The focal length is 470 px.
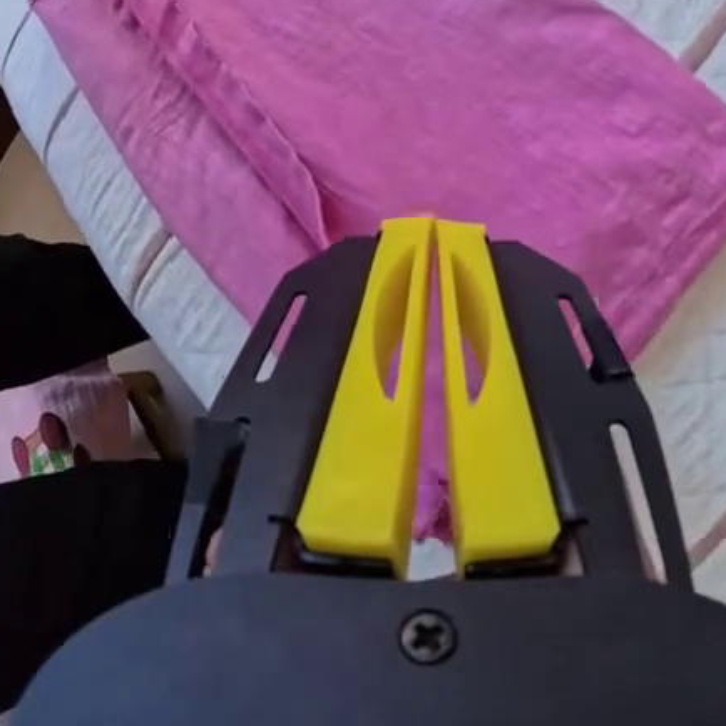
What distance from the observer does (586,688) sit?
0.141 feet

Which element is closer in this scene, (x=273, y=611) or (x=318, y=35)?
(x=273, y=611)

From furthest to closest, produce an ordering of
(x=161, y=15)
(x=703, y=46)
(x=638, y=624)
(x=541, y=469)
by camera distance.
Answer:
(x=161, y=15) > (x=703, y=46) > (x=541, y=469) > (x=638, y=624)

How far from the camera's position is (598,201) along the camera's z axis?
0.20 meters

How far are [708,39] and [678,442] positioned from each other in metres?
0.24

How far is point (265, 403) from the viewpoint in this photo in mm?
83

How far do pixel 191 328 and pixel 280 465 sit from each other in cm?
24.5

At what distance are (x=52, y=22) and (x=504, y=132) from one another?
404 mm

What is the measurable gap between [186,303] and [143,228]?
0.07 meters

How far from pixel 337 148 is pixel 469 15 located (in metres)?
0.11

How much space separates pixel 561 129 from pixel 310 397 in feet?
0.67

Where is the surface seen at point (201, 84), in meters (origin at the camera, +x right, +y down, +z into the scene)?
(-0.109, -0.170, 0.256)

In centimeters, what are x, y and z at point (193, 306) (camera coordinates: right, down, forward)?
(-11.0, -3.3, 29.3)

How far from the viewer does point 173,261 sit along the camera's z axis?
0.964ft

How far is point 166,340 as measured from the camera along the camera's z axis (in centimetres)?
31.1

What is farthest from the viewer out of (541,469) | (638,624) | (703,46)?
(703,46)

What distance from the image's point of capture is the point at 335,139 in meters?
0.25

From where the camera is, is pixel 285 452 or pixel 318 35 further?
pixel 318 35

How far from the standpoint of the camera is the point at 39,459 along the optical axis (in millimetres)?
638

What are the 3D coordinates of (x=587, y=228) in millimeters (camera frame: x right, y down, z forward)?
(108, -63, 201)

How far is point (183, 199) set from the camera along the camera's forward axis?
276 millimetres

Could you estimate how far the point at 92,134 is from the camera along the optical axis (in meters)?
0.31

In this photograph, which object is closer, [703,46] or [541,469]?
[541,469]
